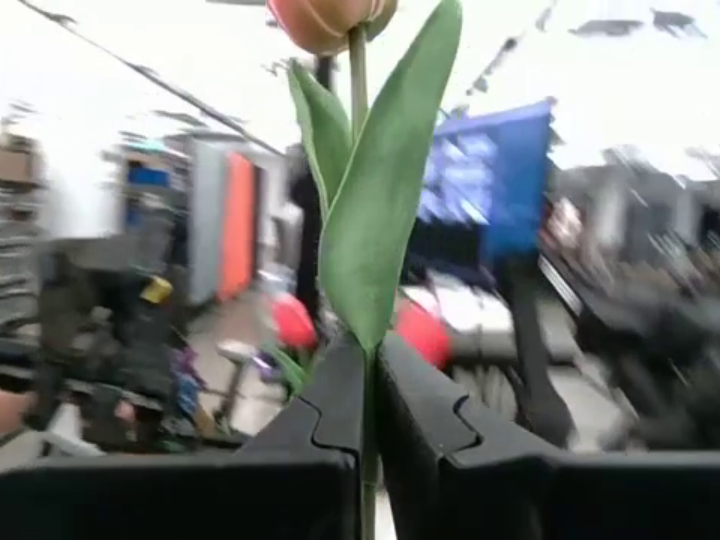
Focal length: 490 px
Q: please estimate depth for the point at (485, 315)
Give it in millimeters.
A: 1151
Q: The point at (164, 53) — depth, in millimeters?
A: 3494
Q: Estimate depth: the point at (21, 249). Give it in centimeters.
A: 327.4
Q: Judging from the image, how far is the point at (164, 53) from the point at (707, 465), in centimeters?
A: 410.0
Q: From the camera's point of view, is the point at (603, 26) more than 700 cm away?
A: No.
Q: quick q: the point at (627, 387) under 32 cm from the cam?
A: No.
